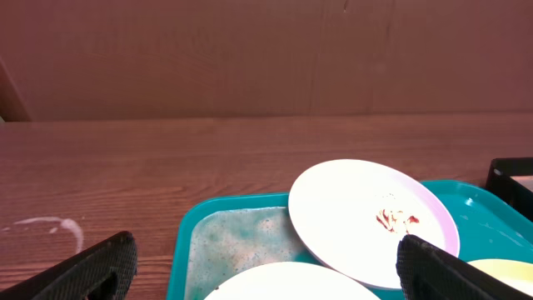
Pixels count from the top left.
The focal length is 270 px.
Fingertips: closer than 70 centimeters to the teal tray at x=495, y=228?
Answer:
yes
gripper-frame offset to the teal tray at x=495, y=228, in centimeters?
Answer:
It's 28.0 centimeters right, 15.9 centimeters down and 18.4 centimeters forward.
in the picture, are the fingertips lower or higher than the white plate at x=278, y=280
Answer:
The fingertips are higher in the picture.
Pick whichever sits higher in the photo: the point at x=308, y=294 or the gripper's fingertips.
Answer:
In the photo, the gripper's fingertips appear higher than the point at x=308, y=294.
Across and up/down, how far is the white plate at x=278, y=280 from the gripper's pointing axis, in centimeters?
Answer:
You'd move 0.9 centimeters right and 11.1 centimeters down.
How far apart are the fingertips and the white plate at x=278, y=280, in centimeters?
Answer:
It measures 13.4 centimeters.
